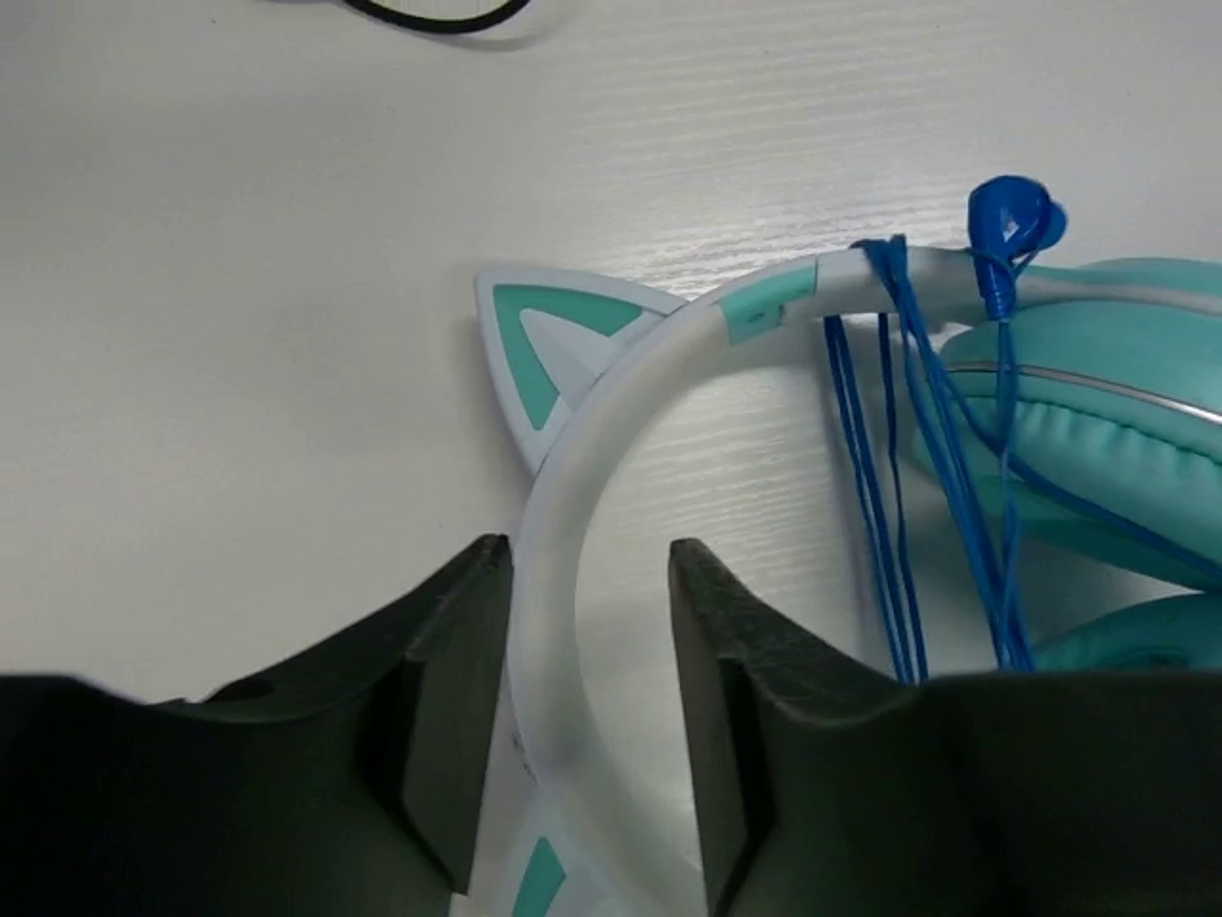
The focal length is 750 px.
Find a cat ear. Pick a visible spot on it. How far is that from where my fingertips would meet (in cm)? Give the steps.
Where the fingertips would meet: at (587, 550), depth ≈ 14.9 cm
Cat ear: at (558, 325), depth ≈ 17.7 cm
Forward = object depth - fingertip depth = 17.7 - 14.9 = 2.8 cm
Right of the fingertips ≈ -0.8 cm
Down from the fingertips ≈ -5.0 cm
Distance = sqrt(forward^2 + right^2 + down^2) = sqrt(2.8^2 + (-0.8)^2 + (-5.0)^2) = 5.8 cm
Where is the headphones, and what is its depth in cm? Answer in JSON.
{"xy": [1117, 339], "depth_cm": 13.5}
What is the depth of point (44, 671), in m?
0.190
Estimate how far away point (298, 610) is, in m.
0.193
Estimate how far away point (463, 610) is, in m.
0.109
